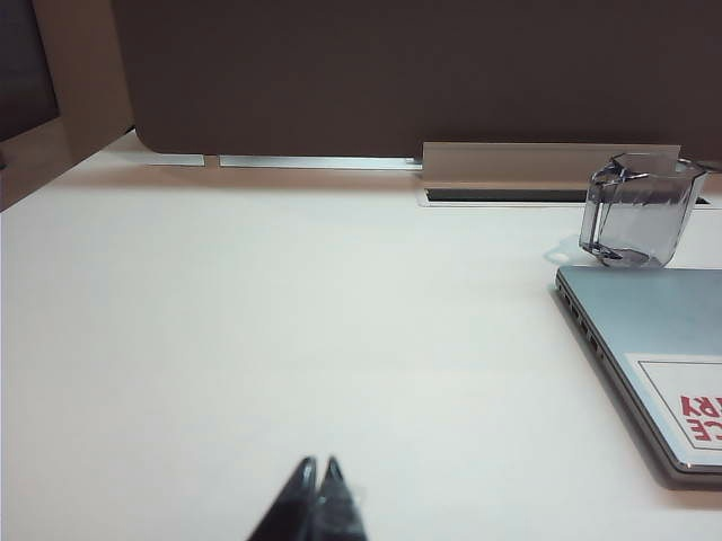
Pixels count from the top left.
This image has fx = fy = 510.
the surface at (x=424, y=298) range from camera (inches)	18.2
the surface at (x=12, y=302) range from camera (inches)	17.5
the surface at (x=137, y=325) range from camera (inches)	16.4
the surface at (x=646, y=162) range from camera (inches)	19.9
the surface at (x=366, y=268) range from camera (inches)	20.1
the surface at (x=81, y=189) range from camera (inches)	27.3
